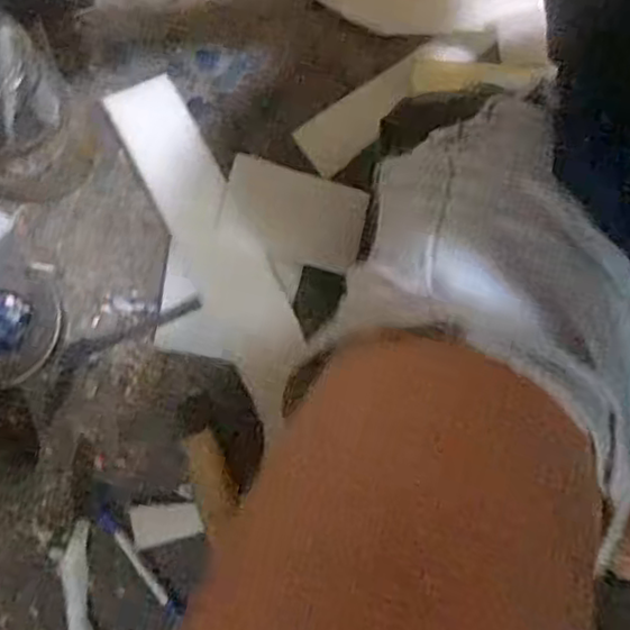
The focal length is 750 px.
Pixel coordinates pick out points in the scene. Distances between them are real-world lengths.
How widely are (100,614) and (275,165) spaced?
1.328 ft

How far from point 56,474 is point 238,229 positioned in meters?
0.261

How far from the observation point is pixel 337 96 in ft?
2.313

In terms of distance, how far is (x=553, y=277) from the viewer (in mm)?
311

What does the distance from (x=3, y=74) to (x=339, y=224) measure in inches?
12.36

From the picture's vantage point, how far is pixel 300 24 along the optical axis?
706 mm

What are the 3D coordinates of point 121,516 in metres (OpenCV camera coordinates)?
(-0.163, 0.165, 0.642)

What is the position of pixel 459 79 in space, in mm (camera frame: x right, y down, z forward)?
(137, -225, 702)

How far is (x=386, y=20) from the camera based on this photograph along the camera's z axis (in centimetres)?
69.8

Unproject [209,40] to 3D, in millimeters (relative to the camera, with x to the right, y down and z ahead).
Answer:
(-104, -272, 705)

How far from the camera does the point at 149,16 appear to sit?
700 mm

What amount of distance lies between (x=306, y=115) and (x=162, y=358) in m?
0.265

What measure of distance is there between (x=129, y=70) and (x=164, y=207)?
14.5 cm

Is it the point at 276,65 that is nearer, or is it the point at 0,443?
the point at 0,443

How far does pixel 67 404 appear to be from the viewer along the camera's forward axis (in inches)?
25.64

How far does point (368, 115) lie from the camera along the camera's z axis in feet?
2.305

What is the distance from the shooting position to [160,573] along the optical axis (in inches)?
25.32

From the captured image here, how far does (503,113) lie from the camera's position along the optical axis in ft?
1.375

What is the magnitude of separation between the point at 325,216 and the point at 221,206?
0.095m
